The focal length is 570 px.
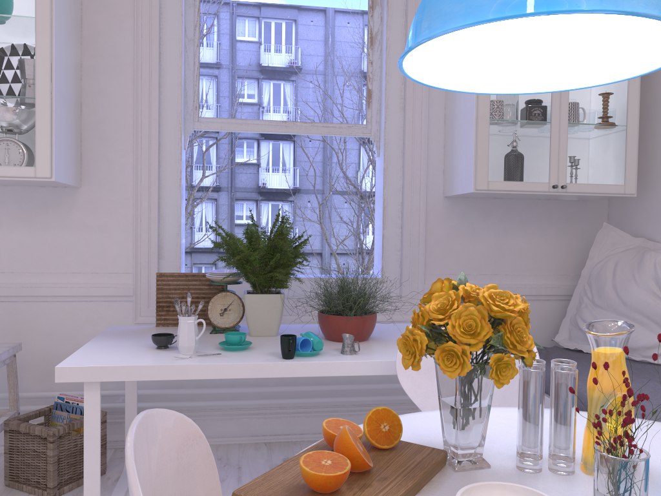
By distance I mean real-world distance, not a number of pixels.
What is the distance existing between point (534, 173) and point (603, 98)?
49cm

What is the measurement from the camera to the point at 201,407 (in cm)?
284

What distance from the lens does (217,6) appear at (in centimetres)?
293

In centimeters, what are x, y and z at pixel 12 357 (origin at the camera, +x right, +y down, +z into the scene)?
(-137, 47, 247)

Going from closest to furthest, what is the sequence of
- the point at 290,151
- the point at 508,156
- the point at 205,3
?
the point at 508,156 → the point at 205,3 → the point at 290,151

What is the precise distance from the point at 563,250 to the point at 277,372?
1.93 meters

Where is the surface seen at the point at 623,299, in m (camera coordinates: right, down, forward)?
(1.37, 0.24, 2.68)

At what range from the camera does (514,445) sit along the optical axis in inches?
45.4

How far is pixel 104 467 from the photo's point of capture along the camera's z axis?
243cm

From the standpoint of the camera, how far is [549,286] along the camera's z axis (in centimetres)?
308

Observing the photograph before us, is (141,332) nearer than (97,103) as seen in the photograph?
Yes

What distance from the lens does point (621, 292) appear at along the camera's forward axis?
271cm

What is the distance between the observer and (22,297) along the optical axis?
8.82 ft

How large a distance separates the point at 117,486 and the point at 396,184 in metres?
1.89

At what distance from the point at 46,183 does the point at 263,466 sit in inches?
61.3

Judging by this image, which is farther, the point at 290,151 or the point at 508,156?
the point at 290,151

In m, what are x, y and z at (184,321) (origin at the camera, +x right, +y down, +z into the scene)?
(-0.50, 0.25, 1.96)

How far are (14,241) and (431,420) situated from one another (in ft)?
7.35

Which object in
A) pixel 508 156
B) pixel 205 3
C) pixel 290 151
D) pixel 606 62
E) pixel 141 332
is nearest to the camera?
pixel 606 62

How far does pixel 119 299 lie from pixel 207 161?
3519 mm

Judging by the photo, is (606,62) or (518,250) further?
(518,250)

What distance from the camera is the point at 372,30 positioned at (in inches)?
120

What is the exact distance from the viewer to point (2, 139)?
2293mm
